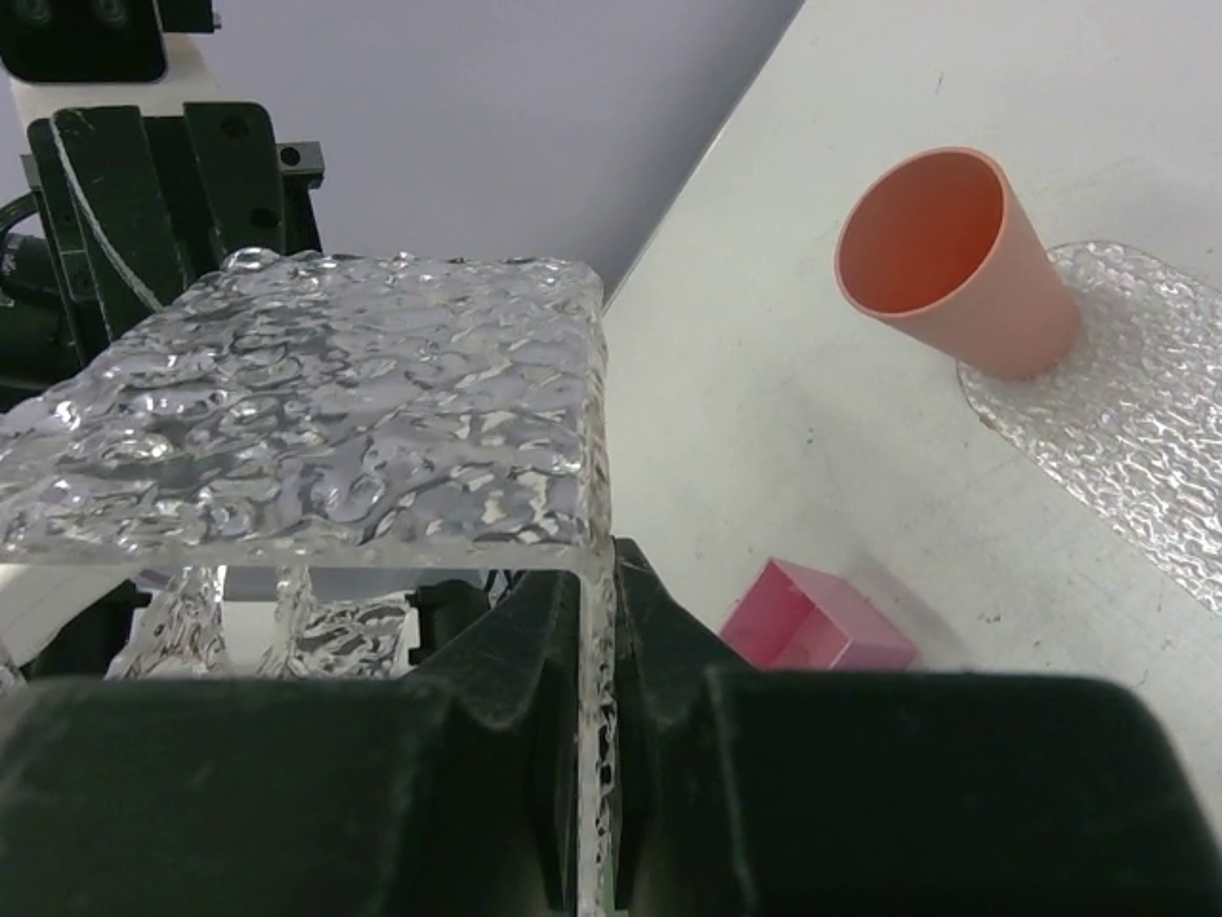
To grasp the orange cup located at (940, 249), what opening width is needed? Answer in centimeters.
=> 8.0
